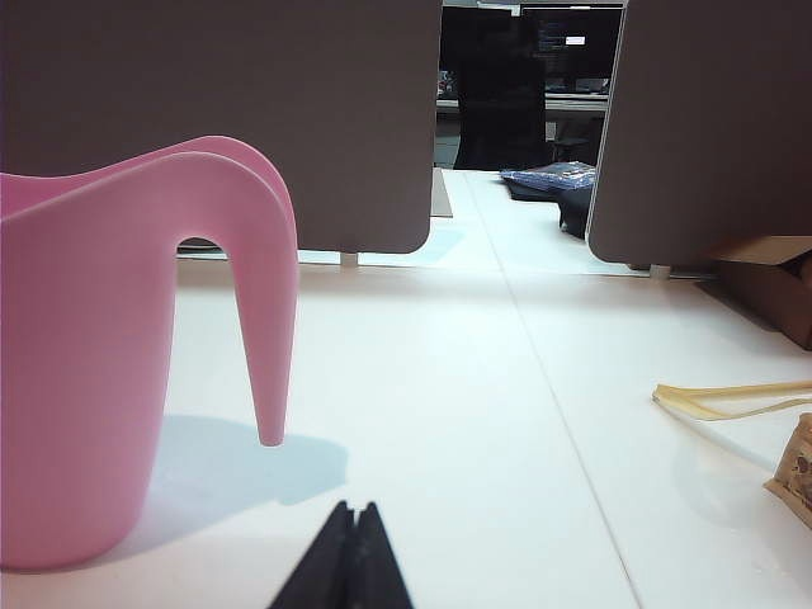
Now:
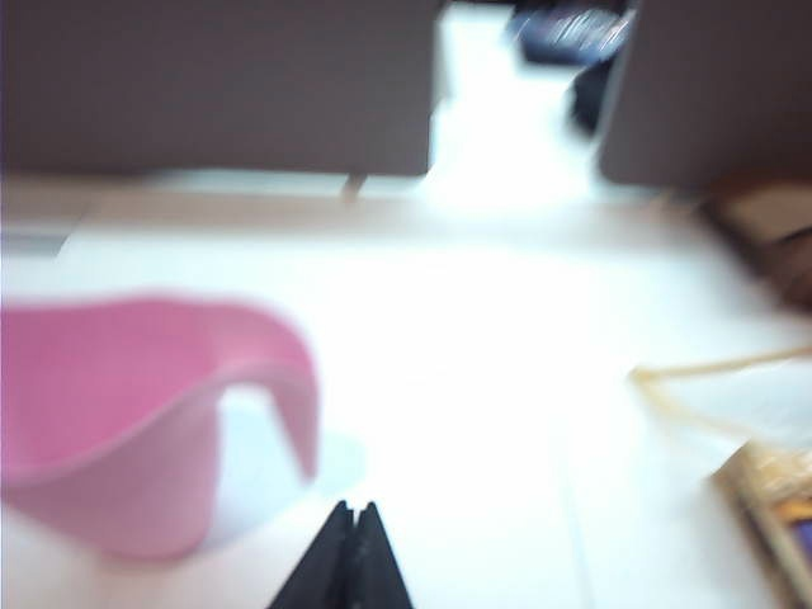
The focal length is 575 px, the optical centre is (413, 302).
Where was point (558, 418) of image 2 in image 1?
[572, 431]
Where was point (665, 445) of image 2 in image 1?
[702, 457]
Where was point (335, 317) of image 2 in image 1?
[320, 349]
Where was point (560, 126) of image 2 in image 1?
[550, 234]
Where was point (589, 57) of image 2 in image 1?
[571, 185]
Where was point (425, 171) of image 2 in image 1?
[420, 241]
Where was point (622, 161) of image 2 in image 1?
[615, 234]
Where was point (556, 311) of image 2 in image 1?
[560, 350]
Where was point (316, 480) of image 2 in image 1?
[281, 478]
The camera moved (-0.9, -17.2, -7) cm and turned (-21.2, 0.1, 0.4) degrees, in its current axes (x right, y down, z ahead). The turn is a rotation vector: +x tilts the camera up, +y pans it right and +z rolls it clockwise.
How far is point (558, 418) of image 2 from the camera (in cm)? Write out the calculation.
Match in image 1: (572, 431)
Lens distortion: small
Without the rotation = (572, 431) rotated by (21.2, -0.1, -0.4) degrees = (569, 214)
Parallax in y = 214 - 418 = -204 px
Pixels from centre = 214 - 302 = -88 px
Depth = (focal length * move down - pixels from centre * move ahead) / parallax = (575 * (-17.2) - (-88) * (-7)) / (-204) = (-9890 - 616) / (-204) = -10506 / (-204) = 51.5 cm
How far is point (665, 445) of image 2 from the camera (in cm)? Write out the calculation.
Match in image 1: (702, 457)
Lens distortion: small
Without the rotation = (702, 457) rotated by (21.2, -0.1, -0.4) degrees = (693, 238)
Parallax in y = 238 - 445 = -207 px
Pixels from centre = 238 - 302 = -64 px
Depth = (focal length * move down - pixels from centre * move ahead) / parallax = (575 * (-17.2) - (-64) * (-7)) / (-207) = (-9890 - 448) / (-207) = -10338 / (-207) = 49.9 cm
